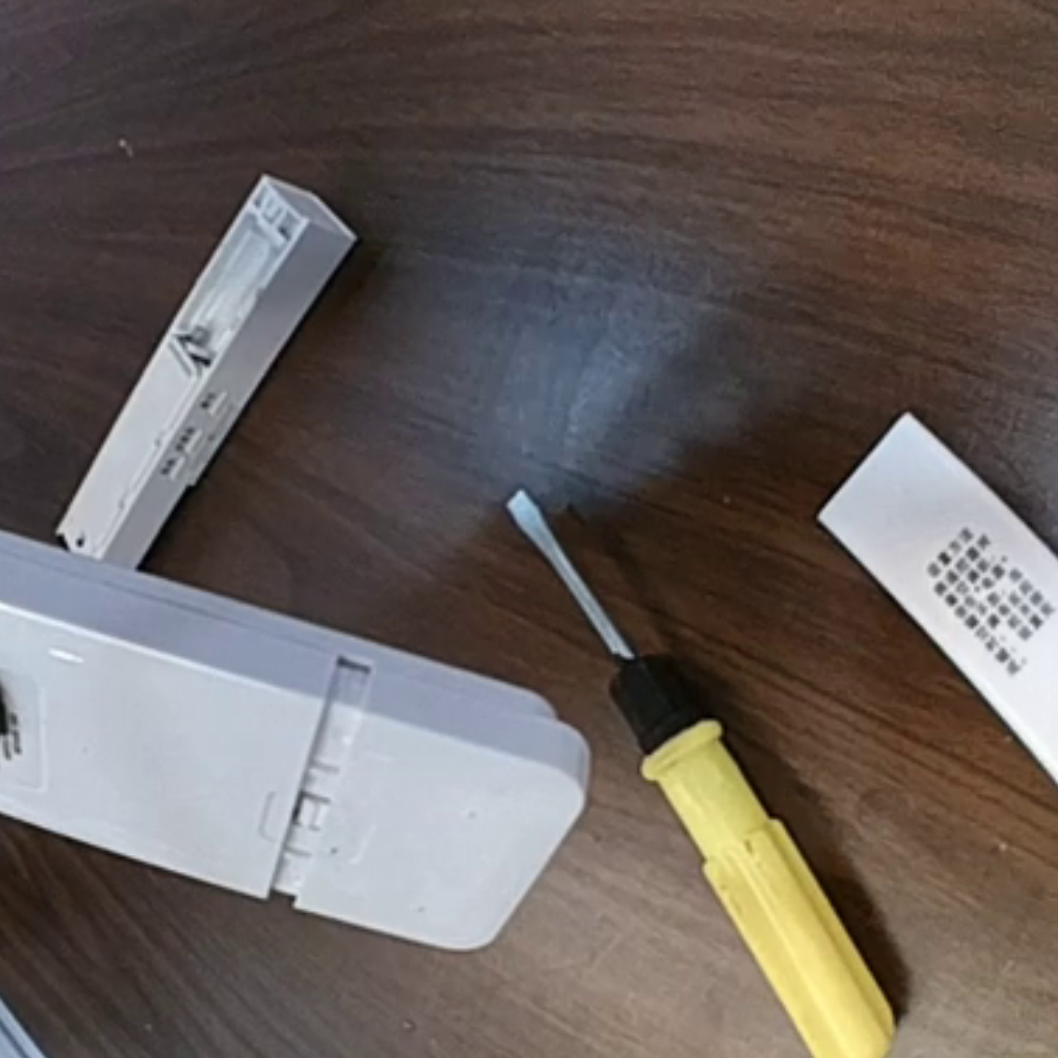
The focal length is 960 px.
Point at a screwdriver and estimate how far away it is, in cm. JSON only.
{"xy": [759, 874], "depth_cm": 17.6}
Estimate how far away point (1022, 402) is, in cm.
15.3
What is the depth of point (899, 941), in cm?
17.1
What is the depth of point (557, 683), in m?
0.226
